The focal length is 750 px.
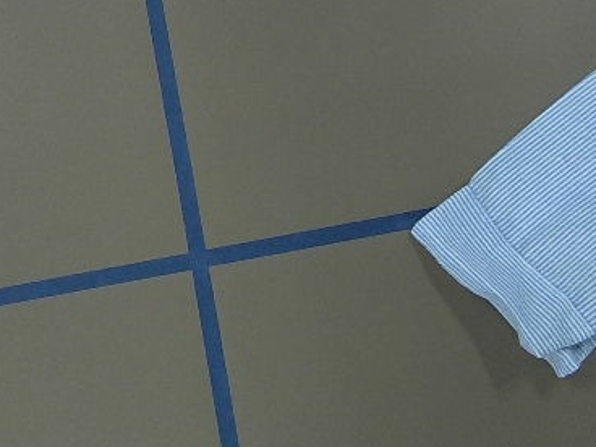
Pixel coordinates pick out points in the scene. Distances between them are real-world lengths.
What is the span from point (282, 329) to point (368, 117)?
132 mm

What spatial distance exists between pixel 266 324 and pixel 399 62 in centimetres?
17.0

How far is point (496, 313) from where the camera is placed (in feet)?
1.404

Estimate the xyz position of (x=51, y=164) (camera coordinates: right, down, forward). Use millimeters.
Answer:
(-144, -35, 440)

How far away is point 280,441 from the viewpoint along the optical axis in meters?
0.429

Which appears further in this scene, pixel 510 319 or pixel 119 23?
pixel 119 23

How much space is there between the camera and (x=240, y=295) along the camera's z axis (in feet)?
1.421

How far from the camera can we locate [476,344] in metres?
0.427

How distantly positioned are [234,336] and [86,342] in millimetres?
84

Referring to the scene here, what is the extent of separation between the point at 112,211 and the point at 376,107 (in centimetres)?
16.4

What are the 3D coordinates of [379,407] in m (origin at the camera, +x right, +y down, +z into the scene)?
(0.046, 0.103, 0.427)

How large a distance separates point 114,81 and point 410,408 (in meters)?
0.254

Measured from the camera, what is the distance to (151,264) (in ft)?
1.428

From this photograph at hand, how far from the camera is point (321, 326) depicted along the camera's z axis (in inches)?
16.95

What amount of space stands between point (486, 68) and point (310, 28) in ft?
0.346

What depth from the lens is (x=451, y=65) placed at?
0.434 meters

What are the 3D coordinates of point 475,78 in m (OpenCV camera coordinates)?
(0.103, -0.084, 0.433)

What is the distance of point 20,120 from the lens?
0.442 meters

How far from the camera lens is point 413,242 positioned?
431mm
